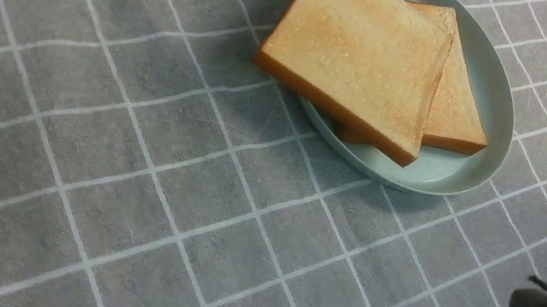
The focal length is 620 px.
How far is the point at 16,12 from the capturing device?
1.124ft

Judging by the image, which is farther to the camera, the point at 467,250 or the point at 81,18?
the point at 467,250

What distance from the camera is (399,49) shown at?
0.423 metres

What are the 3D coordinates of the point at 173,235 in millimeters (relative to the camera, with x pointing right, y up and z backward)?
(-53, -44, -335)

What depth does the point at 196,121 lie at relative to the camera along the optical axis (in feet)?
1.215

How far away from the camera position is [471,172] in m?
0.445

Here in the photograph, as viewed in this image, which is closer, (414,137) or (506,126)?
(414,137)

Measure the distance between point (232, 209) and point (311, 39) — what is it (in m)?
0.116

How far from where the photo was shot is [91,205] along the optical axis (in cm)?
32.1

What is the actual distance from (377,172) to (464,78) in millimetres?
120

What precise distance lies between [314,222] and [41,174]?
0.158m

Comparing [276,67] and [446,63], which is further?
[446,63]

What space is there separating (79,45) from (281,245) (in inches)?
6.24

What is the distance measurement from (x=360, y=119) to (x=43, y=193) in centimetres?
18.3

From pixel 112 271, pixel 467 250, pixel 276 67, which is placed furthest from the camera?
pixel 467 250

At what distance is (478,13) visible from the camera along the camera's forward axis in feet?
1.825

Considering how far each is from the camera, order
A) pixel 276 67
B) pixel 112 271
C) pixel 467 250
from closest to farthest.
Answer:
pixel 112 271, pixel 276 67, pixel 467 250

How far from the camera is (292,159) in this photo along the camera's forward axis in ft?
1.286

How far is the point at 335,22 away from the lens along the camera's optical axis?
40.2cm

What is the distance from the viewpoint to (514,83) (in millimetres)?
539

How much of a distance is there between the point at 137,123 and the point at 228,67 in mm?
75

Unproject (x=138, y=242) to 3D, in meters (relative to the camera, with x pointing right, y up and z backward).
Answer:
(-0.069, -0.046, -0.324)

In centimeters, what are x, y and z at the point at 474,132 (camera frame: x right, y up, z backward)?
(14.6, 1.6, -44.7)
